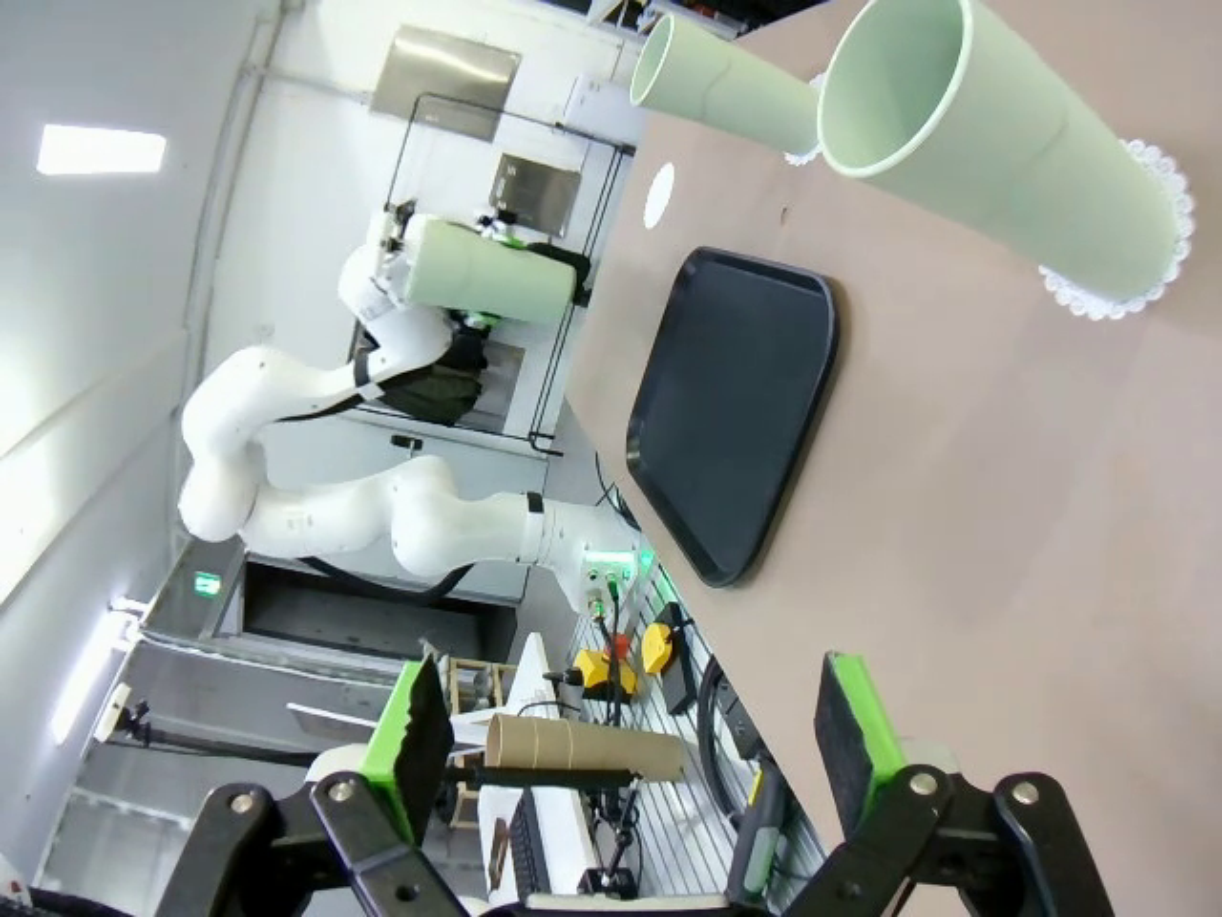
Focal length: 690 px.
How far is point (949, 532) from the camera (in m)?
0.346
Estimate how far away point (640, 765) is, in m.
0.831
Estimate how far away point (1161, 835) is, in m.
0.185
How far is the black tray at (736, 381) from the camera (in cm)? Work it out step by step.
Real span ≈ 26.5 cm
Edge pixels: (682, 547), (774, 264)
Span in pixels = √((774 − 682)² + (547 − 264)²) = 298 px
Depth = focal length × real span / span in pixels = 690 × 26.5 / 298 = 61.4 cm
